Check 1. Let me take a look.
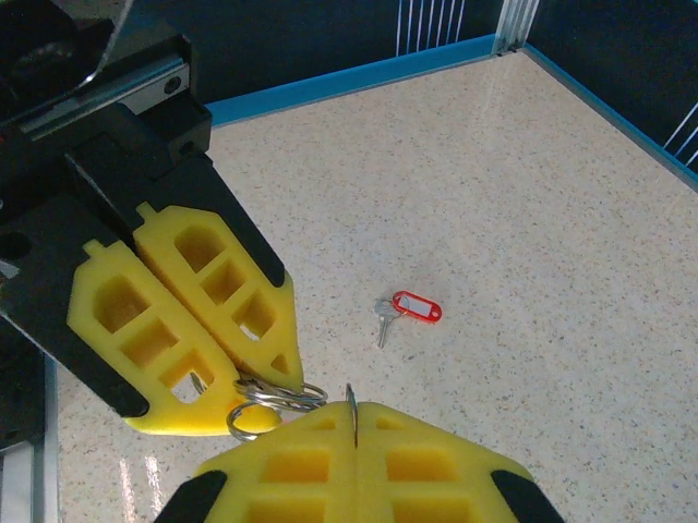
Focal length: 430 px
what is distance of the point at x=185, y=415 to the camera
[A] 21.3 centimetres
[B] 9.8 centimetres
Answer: [B]
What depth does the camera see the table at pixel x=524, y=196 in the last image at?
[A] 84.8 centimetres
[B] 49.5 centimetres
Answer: [B]
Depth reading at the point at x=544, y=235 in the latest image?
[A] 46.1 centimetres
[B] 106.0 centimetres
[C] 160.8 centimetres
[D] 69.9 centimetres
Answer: [A]
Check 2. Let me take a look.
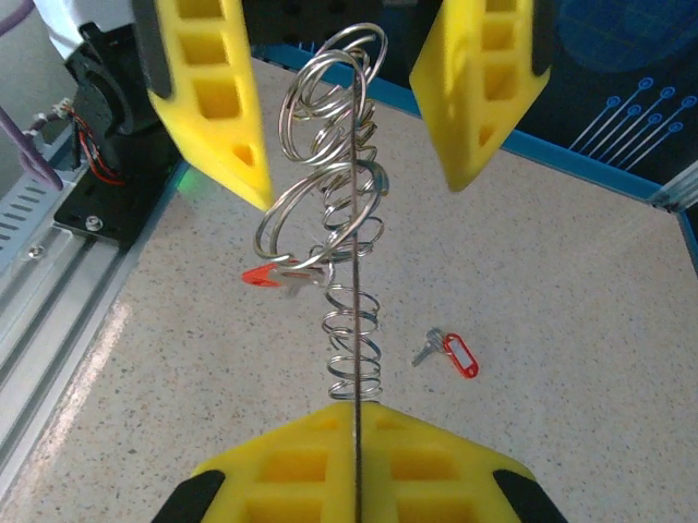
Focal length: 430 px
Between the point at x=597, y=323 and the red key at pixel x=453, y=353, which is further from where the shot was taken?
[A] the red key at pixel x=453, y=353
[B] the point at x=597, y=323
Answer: [B]
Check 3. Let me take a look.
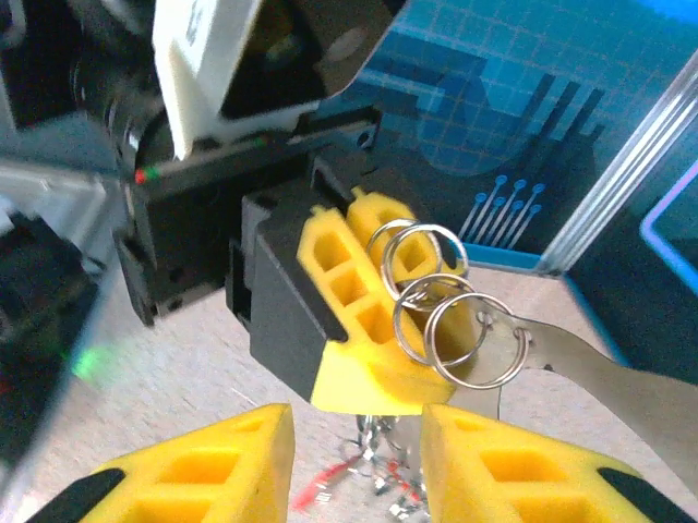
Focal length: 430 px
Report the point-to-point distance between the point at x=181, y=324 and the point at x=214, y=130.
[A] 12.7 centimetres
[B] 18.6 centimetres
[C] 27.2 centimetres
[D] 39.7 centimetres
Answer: [D]
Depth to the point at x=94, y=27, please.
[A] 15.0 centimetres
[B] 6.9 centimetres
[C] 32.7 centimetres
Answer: [A]
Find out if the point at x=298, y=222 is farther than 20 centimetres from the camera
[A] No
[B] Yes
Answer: [A]
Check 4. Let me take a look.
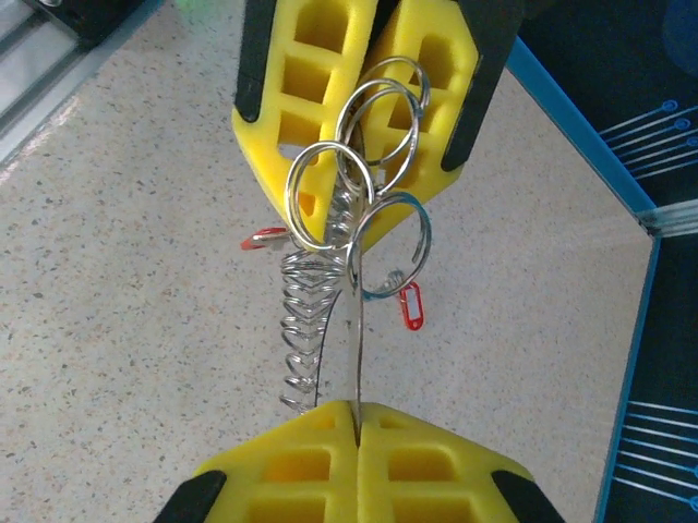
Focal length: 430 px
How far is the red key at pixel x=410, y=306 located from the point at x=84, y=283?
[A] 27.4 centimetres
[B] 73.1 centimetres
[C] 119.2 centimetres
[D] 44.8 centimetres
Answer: [A]
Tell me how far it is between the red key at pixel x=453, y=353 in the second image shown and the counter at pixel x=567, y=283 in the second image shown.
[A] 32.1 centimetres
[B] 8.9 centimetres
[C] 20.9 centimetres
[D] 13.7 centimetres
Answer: [C]
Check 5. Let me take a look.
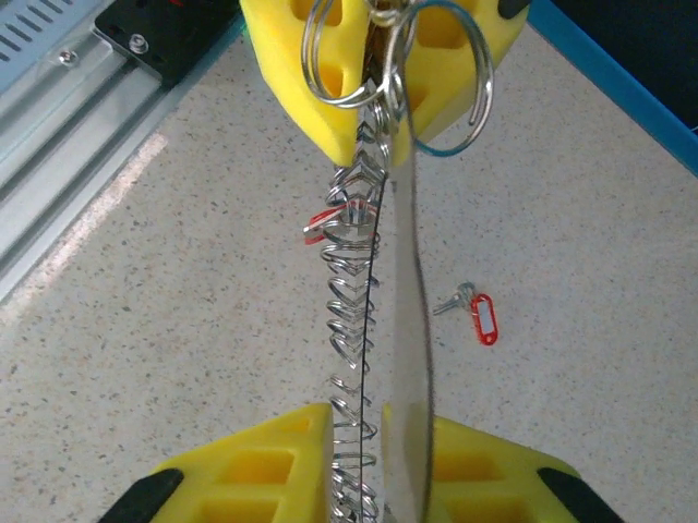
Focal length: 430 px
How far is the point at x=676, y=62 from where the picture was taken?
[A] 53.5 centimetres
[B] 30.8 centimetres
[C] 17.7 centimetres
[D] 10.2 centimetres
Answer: [A]
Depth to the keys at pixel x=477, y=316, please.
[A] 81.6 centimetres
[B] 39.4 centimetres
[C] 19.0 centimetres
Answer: [B]
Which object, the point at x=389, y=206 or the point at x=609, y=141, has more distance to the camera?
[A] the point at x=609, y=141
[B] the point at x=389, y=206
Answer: [A]
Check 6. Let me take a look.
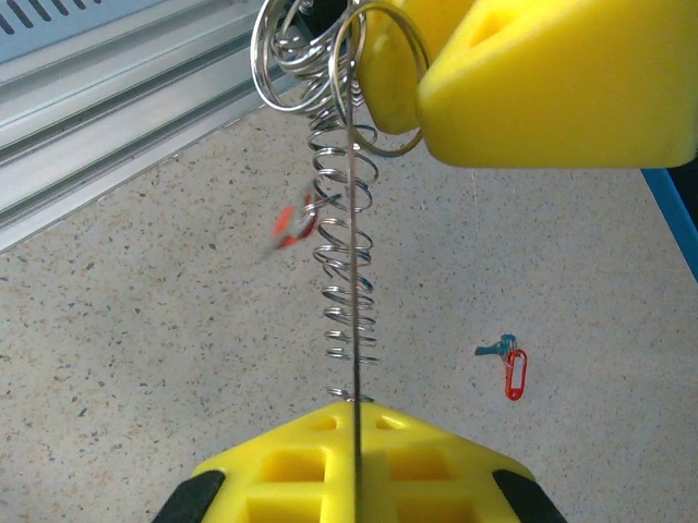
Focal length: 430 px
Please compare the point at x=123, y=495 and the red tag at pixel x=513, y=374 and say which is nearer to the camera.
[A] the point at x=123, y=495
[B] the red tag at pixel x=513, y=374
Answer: [A]
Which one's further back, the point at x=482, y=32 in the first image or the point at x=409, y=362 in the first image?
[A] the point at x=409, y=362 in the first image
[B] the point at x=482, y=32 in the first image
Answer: [B]
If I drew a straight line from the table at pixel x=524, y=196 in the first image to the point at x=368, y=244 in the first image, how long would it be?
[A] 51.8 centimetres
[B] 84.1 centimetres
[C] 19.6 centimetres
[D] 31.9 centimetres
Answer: [C]
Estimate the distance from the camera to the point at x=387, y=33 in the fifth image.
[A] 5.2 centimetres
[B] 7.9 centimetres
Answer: [B]
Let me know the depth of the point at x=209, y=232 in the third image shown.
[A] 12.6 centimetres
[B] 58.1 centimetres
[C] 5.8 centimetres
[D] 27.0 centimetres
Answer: [A]
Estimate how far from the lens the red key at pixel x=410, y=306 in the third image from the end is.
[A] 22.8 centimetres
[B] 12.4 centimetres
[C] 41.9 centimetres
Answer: [C]
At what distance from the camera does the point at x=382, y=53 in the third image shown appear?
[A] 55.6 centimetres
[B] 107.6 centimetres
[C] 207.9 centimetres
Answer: [A]
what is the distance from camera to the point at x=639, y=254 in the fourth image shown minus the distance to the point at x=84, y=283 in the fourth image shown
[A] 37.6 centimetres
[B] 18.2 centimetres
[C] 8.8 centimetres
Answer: [A]
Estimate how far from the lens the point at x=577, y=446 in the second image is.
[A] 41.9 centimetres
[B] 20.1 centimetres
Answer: [A]
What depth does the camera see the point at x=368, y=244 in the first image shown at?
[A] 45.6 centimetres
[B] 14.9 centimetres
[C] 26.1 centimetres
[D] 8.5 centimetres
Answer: [A]
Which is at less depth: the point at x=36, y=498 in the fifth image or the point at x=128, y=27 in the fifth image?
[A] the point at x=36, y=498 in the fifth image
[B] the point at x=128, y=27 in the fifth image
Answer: [A]
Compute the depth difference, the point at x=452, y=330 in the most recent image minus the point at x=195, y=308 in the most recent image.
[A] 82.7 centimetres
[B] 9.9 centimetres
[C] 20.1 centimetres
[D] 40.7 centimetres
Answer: [B]
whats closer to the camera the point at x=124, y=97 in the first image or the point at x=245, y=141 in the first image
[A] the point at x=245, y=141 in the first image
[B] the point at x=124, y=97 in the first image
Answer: [B]
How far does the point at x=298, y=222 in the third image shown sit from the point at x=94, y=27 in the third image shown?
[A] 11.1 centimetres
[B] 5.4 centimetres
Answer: [A]
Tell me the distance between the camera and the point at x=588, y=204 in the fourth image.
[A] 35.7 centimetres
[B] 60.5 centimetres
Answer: [B]
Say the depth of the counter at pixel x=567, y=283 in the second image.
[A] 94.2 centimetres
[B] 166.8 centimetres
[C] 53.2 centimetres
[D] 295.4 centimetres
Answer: [C]
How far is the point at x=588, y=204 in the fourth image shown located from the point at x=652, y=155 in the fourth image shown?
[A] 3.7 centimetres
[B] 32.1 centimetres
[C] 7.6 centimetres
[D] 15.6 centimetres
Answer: [D]
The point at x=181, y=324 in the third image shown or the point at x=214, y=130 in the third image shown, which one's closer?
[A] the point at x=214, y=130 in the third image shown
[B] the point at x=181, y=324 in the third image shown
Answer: [A]
